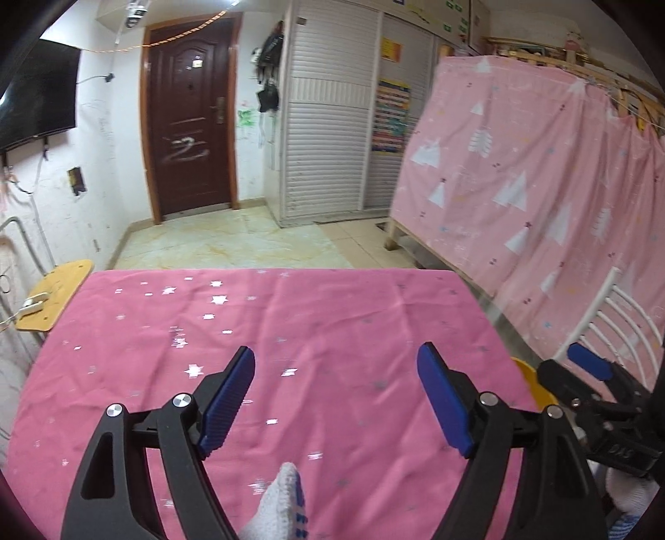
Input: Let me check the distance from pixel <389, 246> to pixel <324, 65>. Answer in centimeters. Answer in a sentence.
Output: Between pixel <389, 246> and pixel <324, 65>, the distance is 148.7 cm.
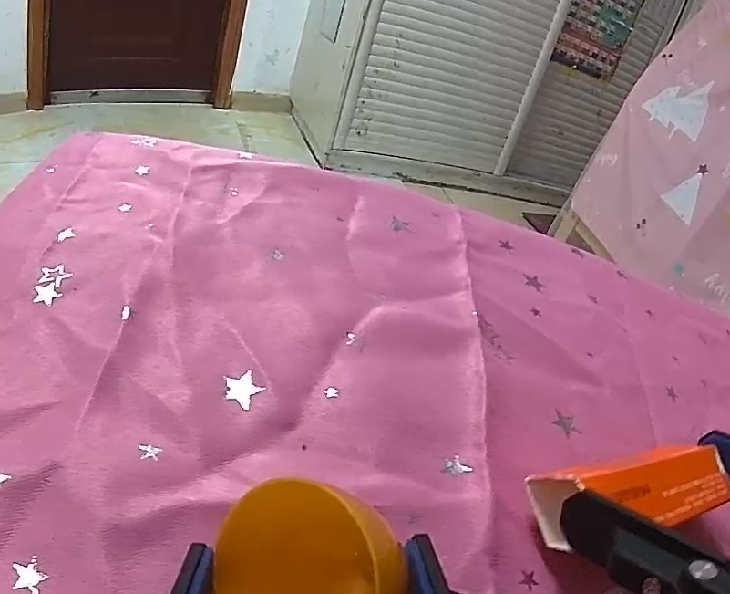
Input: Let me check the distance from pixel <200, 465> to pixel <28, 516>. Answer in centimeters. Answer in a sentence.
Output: Between pixel <200, 465> and pixel <28, 516>, the distance is 5.1 cm.
